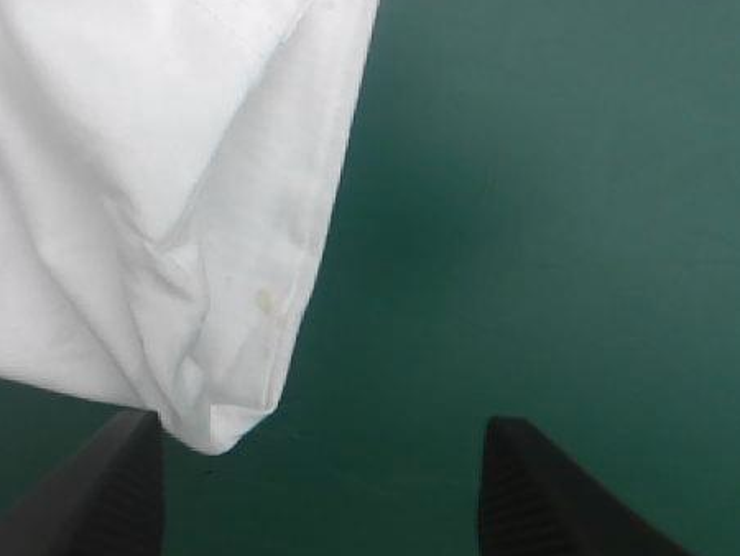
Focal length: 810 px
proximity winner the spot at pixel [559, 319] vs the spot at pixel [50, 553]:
the spot at pixel [50, 553]
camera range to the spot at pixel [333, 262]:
0.19 m
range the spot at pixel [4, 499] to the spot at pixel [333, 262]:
0.11 m
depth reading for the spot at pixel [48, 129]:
0.18 m
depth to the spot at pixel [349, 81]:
0.18 m
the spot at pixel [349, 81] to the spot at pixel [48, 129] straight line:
0.07 m
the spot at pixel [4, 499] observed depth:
0.21 m
